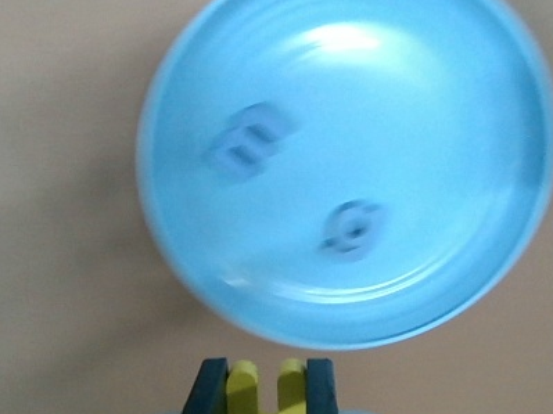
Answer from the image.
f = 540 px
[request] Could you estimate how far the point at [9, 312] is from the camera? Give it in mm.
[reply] Around 304 mm.
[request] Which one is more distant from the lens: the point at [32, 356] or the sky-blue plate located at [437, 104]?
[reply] The point at [32, 356].
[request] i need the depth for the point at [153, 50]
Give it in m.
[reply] Around 0.256 m.
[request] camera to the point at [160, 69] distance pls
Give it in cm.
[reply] Around 25.9 cm.
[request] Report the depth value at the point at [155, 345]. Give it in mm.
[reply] Around 313 mm.
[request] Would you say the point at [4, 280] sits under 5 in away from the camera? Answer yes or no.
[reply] No.
